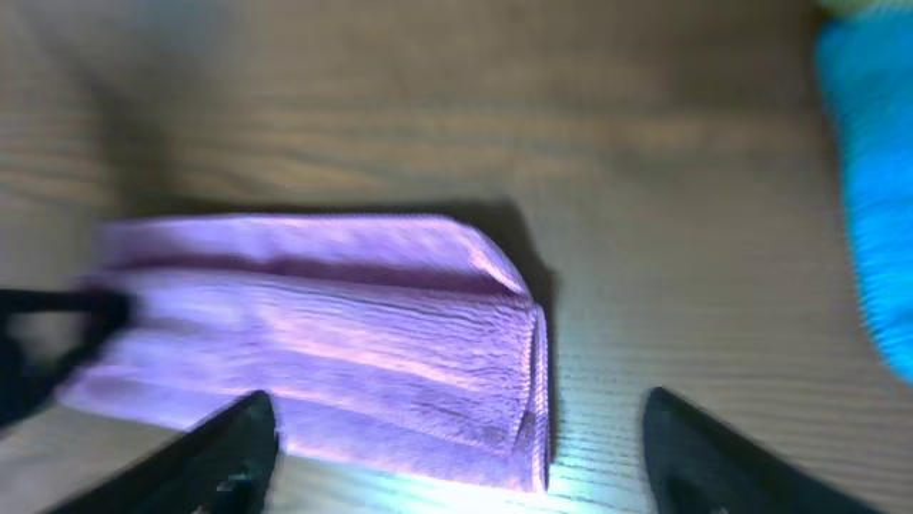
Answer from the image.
In this photo, the way the blue cloth located at (866, 43) must go, left or right, to reach the purple cloth located at (365, 314) is left.
The purple cloth located at (365, 314) is the target; the vertical direction the blue cloth located at (866, 43) needs to travel in the image is down.
